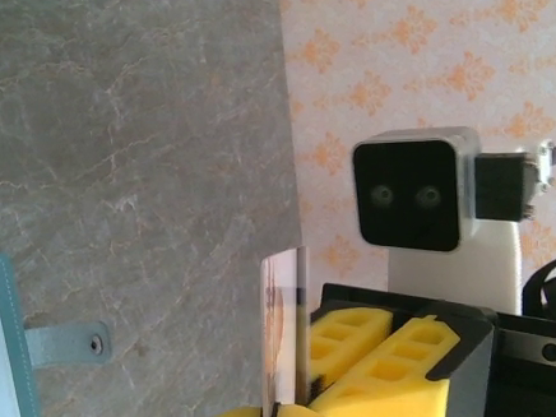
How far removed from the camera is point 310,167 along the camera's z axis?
2.328 feet

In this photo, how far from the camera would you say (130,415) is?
0.319 m

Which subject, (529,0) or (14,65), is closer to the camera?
(14,65)

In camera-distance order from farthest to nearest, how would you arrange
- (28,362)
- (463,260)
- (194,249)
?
1. (194,249)
2. (28,362)
3. (463,260)

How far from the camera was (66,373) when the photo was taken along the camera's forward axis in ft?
0.899

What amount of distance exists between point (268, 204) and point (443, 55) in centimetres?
29.7

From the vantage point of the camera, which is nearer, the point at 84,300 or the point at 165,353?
the point at 84,300

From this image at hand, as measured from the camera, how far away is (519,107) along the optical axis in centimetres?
61.9

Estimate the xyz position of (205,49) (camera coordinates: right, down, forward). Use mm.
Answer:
(-66, -145, 468)

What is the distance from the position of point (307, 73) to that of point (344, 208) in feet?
0.636

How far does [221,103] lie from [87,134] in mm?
193

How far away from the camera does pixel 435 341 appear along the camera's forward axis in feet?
0.501

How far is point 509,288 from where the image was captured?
0.182 m

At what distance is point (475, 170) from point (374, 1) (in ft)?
1.861

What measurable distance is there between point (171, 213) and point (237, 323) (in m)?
0.142

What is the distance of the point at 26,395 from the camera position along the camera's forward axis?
0.781 feet

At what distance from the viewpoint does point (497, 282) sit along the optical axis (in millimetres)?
183

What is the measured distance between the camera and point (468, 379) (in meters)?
0.139

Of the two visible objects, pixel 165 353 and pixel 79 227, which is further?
pixel 165 353

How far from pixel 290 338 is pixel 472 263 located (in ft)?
0.337

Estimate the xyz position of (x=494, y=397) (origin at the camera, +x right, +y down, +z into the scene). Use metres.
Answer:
(0.073, 0.064, 0.168)

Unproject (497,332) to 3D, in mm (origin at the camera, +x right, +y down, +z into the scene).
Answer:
(76, 43, 173)

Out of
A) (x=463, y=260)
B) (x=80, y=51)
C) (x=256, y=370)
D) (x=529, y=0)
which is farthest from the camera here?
(x=529, y=0)
